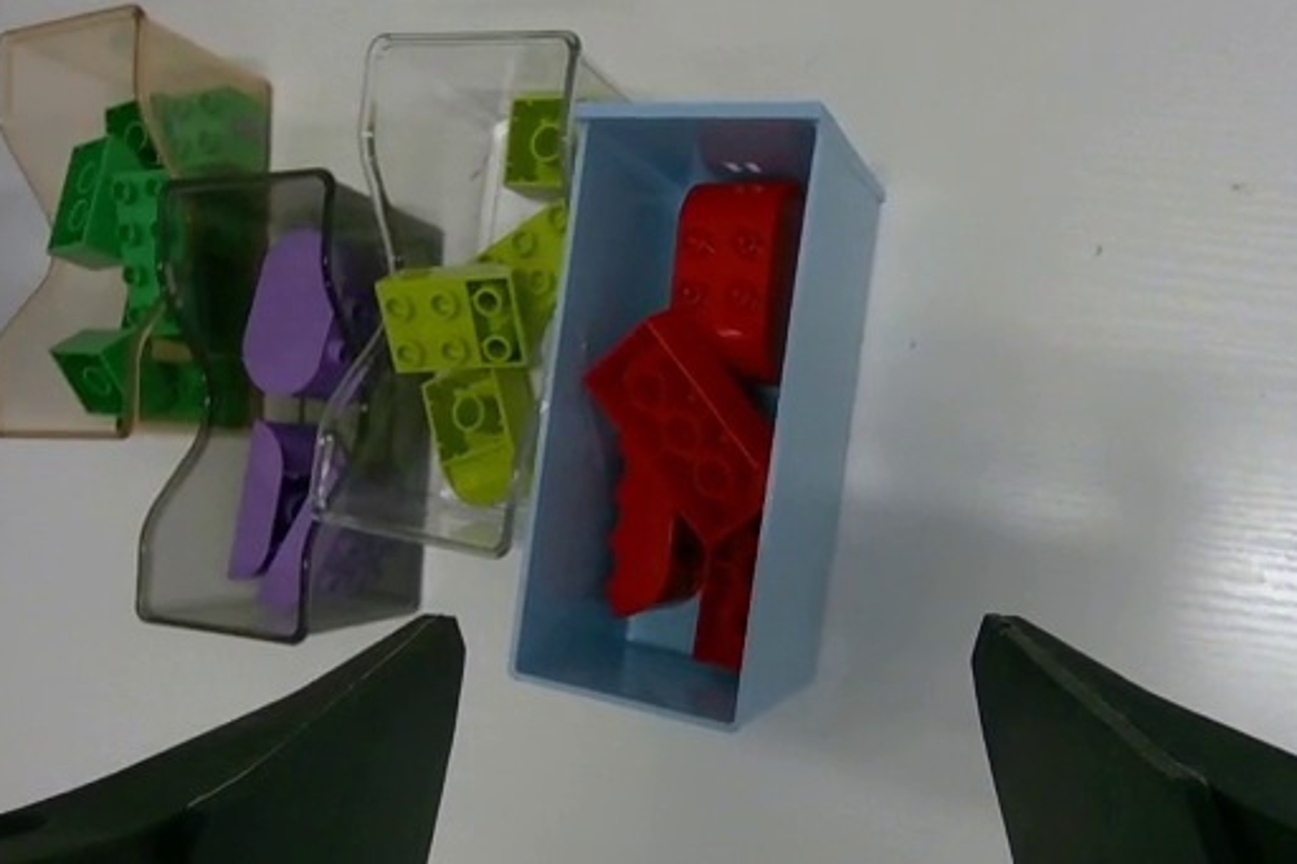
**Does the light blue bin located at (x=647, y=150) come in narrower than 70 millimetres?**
no

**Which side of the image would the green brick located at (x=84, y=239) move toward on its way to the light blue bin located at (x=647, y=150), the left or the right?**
right

